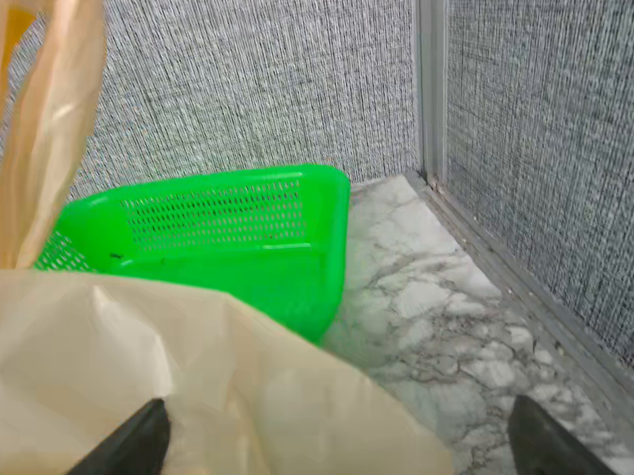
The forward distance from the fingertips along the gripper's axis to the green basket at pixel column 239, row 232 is 13.2 inches.
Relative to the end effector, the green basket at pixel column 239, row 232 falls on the left.
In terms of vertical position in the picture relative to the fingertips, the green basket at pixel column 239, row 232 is further up.
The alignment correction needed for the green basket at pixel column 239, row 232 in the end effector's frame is 5.2 inches to the left and 4.9 inches down.
